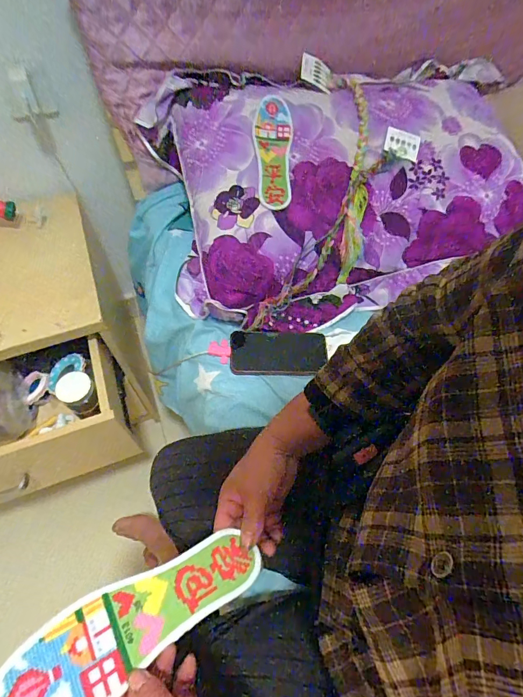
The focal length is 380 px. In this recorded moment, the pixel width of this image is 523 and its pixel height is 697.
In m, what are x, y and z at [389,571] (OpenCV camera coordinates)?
(0.069, 0.120, 0.204)

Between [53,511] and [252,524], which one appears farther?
[53,511]

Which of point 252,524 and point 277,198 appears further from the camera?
point 277,198

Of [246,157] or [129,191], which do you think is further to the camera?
[129,191]

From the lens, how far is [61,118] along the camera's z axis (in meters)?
0.705

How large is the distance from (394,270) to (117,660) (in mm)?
659

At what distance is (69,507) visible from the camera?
3.732 ft

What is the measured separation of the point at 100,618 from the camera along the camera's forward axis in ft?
0.977

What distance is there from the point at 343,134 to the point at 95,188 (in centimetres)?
52.3

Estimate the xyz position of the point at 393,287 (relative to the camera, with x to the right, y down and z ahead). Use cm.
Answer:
(24.1, -11.0, 69.2)

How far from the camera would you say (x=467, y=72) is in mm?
913

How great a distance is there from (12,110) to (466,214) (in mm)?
858

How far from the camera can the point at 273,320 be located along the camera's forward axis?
2.137 ft

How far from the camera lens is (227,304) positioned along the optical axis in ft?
2.118

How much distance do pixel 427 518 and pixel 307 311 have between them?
480 mm

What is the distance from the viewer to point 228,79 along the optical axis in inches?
26.67

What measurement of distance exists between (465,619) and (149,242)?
746 millimetres

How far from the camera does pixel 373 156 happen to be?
0.672 meters

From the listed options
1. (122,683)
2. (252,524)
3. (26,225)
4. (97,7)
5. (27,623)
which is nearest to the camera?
(122,683)

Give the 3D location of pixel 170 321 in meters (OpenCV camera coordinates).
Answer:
(-0.165, -0.048, 0.684)

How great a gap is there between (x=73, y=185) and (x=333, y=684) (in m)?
0.901

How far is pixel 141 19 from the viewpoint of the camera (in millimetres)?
613

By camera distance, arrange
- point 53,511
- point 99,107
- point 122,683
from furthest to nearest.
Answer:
point 53,511
point 99,107
point 122,683
